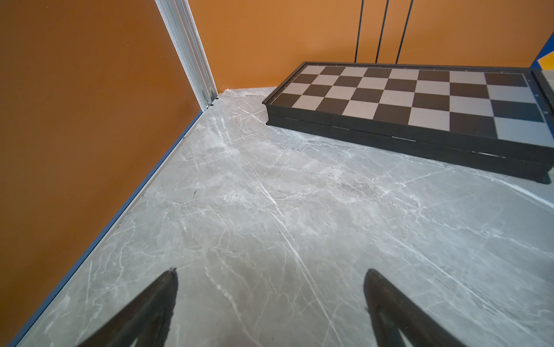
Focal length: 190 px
**From the fingertips, how far forward (along the gripper axis) is the chessboard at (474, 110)?**
~15.2 cm

**distance left right from fingers to the chessboard?**
Right: 22.0 cm

